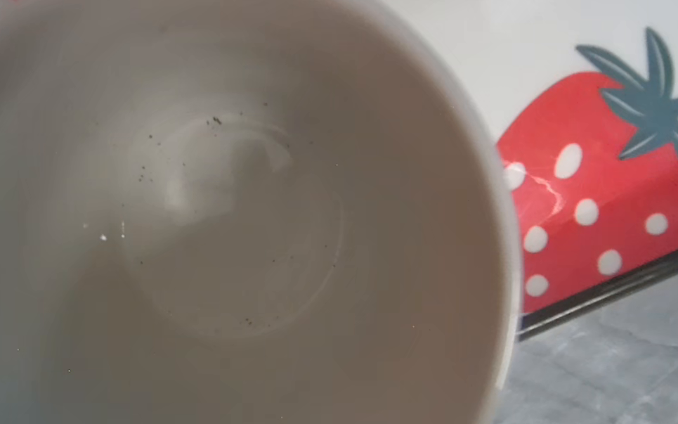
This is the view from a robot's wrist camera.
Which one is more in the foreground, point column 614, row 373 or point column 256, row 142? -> point column 256, row 142
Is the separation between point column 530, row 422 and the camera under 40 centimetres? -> yes
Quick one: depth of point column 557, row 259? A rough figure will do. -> ~16 centimetres
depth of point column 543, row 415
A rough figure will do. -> ~18 centimetres
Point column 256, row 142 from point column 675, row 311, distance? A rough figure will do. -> ~15 centimetres
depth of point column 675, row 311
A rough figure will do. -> ~18 centimetres
